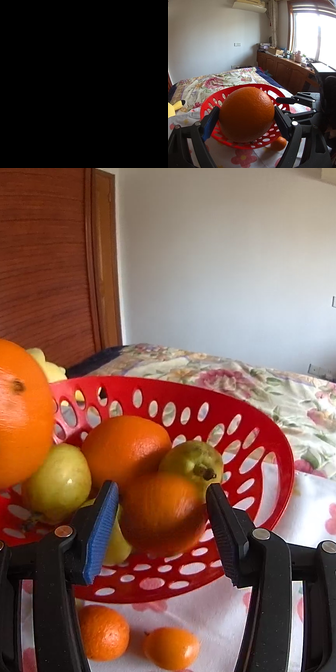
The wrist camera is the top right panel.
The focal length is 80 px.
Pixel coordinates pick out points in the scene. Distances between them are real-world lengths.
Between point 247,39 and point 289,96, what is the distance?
1.918 meters

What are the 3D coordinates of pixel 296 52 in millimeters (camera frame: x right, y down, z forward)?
(919, -645, 1328)

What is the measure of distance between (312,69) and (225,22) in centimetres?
204.1

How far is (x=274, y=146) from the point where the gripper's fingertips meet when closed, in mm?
148

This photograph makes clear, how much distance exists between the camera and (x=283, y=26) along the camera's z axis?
150.1 cm

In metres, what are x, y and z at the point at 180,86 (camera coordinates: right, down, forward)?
(-0.960, 0.030, 0.750)

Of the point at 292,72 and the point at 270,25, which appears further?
the point at 270,25

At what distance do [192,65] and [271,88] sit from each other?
1.956 metres

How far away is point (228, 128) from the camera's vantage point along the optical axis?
0.262 feet

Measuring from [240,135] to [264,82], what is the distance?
1022 millimetres

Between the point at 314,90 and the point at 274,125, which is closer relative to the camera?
the point at 274,125

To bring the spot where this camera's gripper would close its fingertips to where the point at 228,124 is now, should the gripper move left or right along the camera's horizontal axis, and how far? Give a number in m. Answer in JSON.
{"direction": "left", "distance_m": 0.018}

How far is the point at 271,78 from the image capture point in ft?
3.943

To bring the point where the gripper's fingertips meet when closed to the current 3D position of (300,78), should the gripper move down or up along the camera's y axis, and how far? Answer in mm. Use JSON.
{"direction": "up", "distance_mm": 134}

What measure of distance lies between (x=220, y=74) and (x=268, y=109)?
119.3 centimetres

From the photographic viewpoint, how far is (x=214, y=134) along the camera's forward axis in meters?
0.131

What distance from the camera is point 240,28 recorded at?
5.270 ft

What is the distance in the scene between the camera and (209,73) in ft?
5.904

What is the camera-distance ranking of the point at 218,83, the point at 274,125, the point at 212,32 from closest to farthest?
the point at 274,125 < the point at 218,83 < the point at 212,32

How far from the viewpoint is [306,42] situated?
51.10 inches

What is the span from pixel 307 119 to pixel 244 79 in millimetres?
1020

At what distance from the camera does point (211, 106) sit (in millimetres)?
223

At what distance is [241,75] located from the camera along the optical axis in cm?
119.0

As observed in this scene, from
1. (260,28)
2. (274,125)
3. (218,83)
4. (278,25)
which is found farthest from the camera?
(260,28)

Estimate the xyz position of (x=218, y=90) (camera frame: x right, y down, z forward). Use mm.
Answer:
(-381, 72, 847)

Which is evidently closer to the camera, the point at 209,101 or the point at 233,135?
the point at 233,135

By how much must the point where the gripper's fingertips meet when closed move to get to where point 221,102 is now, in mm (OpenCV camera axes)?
(-99, 28, 131)
